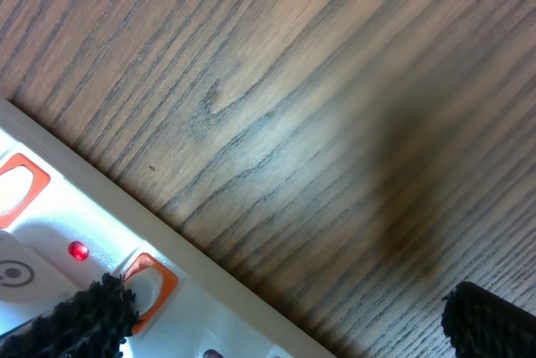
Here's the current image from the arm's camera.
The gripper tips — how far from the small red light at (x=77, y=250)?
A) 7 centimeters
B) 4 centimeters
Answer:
A) 7 centimeters
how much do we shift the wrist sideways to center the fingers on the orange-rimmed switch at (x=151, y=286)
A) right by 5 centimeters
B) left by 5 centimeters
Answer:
B) left by 5 centimeters
